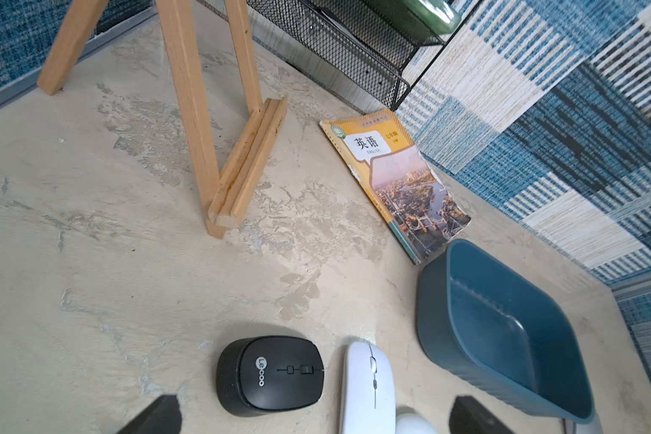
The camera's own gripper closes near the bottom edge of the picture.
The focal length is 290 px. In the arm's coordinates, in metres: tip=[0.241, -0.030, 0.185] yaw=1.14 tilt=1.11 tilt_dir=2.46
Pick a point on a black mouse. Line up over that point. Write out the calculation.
Black mouse: at (270, 374)
Going straight down, the gripper lands at: (218, 431)
Offset right in the picture ≈ 0.028 m
Offset up in the picture ≈ 0.036 m
Picture right, in the arm's axes = (cos(yaw), sin(yaw)) = (cos(1.14), sin(1.14)) = (0.418, 0.909)
Picture up, in the arm's axes = (-sin(yaw), cos(yaw)) = (-0.909, 0.418)
Move = offset right × picture right + offset up × picture up = 0.028 × (0.418, 0.909) + 0.036 × (-0.909, 0.418) = (-0.021, 0.041) m
New position = tip + move = (0.241, -0.030) + (-0.021, 0.041) = (0.220, 0.011) m
Distance to move = √((-0.021)² + 0.041²) = 0.046 m
Lined up already (within 0.02 m)? 0.046 ≥ 0.02, so no
